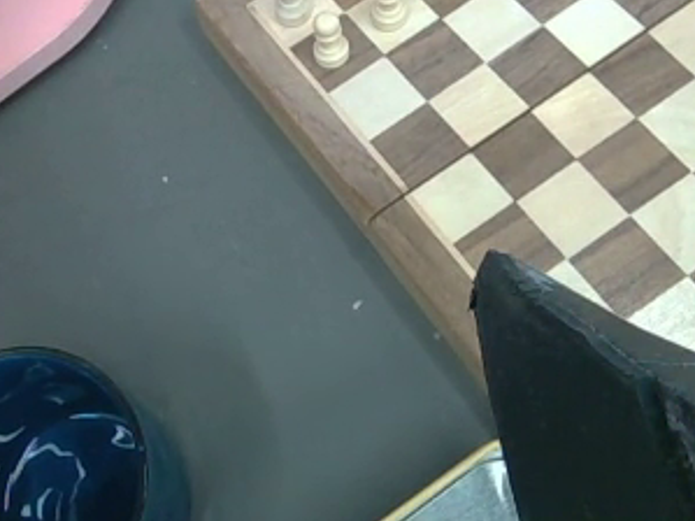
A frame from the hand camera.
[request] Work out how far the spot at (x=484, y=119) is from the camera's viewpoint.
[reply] Around 38.8 centimeters
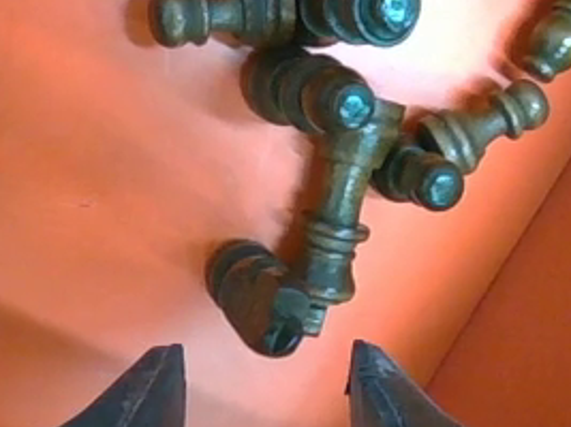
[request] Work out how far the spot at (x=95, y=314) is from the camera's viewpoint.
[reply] Around 18.3 centimeters
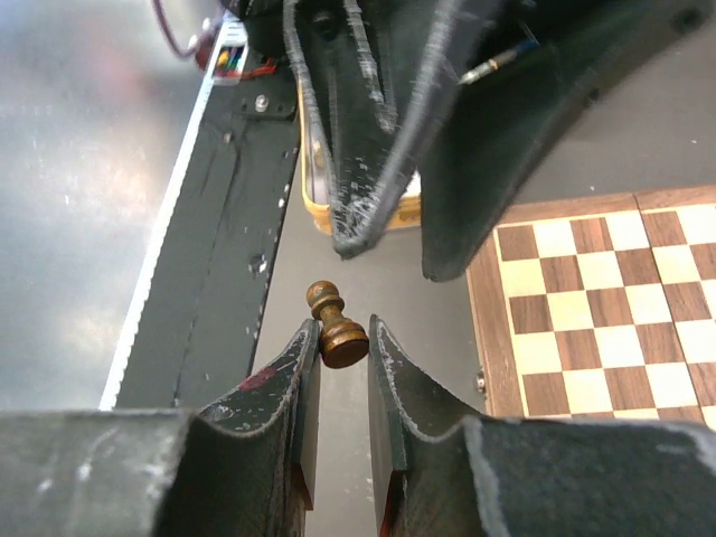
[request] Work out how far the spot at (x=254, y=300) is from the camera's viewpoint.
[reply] Around 40.4 centimeters
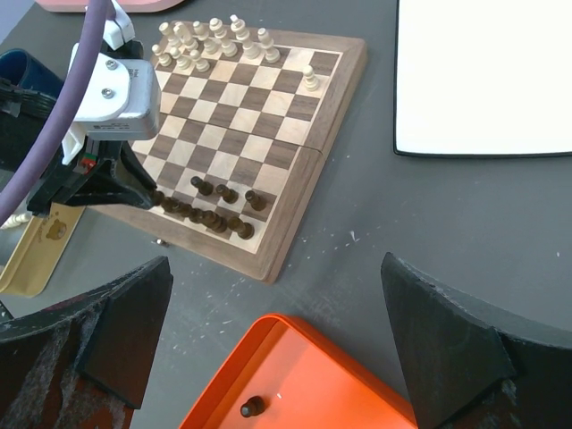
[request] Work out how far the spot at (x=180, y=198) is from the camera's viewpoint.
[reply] Around 39.2 centimeters
